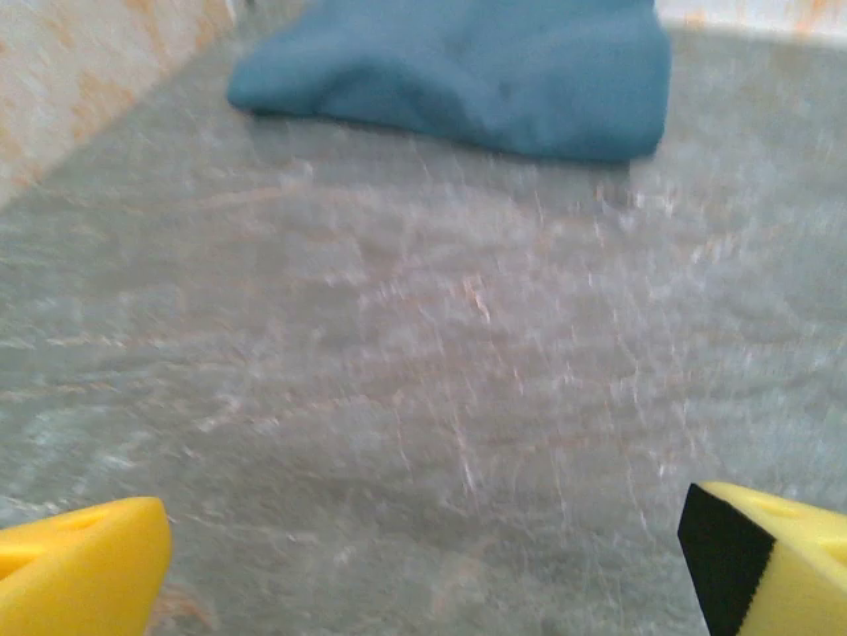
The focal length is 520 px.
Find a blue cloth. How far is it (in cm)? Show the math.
Position in the image: (536, 78)
Opposite edges: (230, 80), (668, 80)
Span in the image = 668 - 230 = 438 px
True span ≈ 21.3 cm
Depth = focal length · true span / span in the image = 520 · 21.3 / 438 = 25.3 cm
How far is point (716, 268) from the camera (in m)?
0.216
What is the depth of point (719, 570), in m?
0.082
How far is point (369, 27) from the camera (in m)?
0.271
